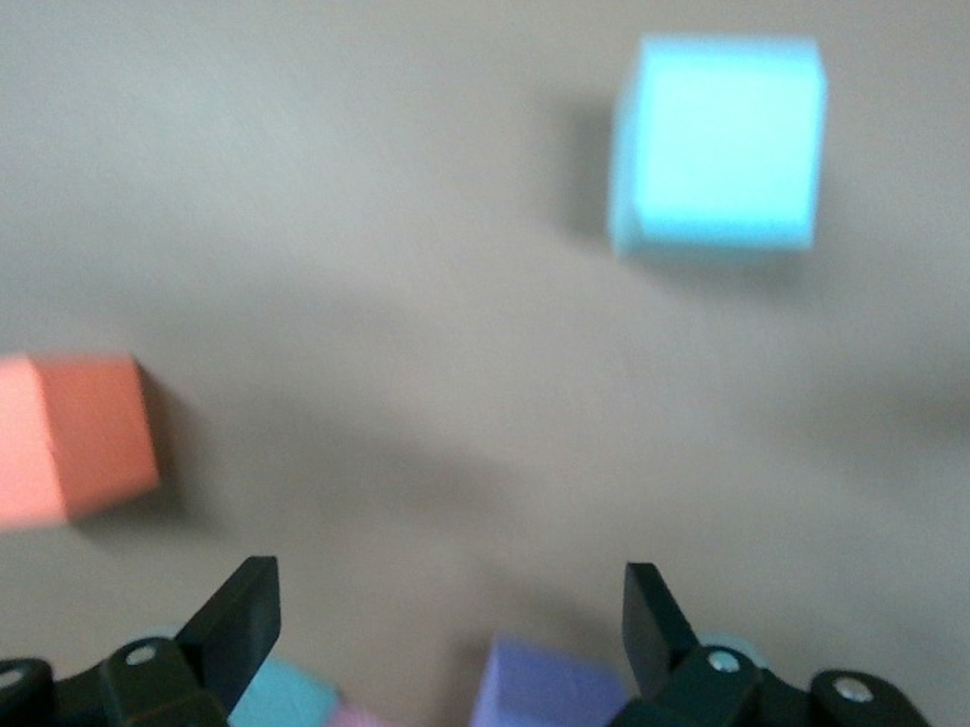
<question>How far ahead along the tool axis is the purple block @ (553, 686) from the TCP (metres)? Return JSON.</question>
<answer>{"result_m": 0.072}</answer>
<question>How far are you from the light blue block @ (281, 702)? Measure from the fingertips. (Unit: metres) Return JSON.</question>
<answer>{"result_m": 0.156}</answer>
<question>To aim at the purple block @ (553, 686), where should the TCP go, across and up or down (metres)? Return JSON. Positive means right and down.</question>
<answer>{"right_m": 0.037, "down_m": 0.076}</answer>
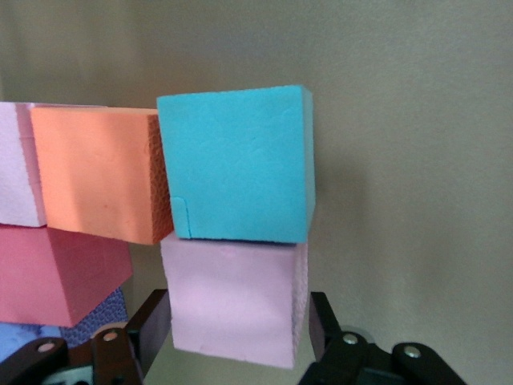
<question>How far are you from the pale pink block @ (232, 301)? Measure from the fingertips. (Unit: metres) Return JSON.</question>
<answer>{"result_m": 0.030}</answer>
